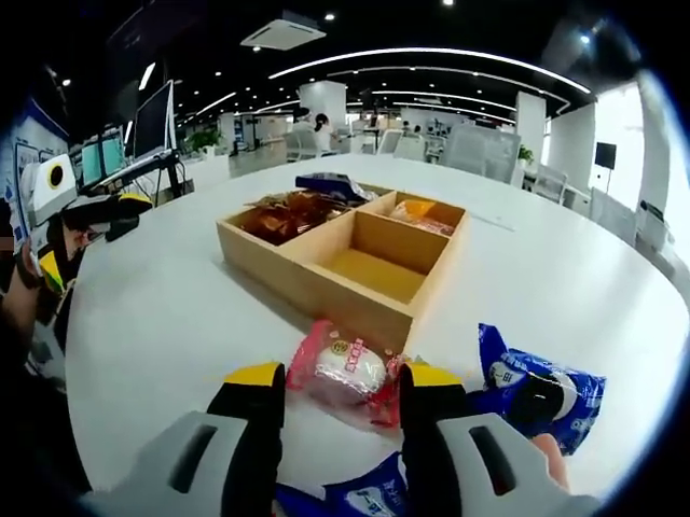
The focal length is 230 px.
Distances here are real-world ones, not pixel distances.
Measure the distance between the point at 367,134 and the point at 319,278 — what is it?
3.904 meters

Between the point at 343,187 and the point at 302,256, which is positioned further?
the point at 343,187

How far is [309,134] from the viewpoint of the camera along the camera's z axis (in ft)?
9.093

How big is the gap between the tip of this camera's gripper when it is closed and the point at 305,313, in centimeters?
5.6

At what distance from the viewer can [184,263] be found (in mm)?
225

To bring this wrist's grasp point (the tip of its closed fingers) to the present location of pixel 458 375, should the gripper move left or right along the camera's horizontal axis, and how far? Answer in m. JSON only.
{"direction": "right", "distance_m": 0.062}

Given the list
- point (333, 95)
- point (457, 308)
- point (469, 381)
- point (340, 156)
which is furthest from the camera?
point (333, 95)

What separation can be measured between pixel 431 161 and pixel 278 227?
17.531 ft

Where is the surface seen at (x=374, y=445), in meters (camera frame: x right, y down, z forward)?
(0.016, 0.092, 0.086)

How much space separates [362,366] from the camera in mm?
108

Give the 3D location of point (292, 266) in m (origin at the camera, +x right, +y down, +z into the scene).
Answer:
(-0.033, 0.003, 0.146)

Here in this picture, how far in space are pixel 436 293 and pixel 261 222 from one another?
165 mm

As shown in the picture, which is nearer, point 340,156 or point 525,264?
point 525,264

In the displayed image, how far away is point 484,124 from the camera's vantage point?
3909 mm

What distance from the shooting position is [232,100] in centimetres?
406.1

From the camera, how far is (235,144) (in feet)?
14.449

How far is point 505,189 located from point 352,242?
70.8 cm

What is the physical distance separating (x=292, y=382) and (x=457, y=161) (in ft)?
4.299

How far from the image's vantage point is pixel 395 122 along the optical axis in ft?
14.338

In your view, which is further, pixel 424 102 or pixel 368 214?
pixel 424 102

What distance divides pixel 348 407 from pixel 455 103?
610.7 cm

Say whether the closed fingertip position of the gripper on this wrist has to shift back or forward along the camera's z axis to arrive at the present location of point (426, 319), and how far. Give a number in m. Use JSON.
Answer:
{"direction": "forward", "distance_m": 0.033}

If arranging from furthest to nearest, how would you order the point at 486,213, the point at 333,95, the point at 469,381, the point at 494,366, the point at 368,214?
1. the point at 333,95
2. the point at 486,213
3. the point at 368,214
4. the point at 469,381
5. the point at 494,366

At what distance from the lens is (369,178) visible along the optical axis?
551mm

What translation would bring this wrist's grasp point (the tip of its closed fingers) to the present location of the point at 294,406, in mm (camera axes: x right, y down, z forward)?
(-38, 24, -23)

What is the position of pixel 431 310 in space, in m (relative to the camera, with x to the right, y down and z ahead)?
(0.070, 0.038, 0.168)

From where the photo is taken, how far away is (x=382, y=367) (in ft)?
0.358
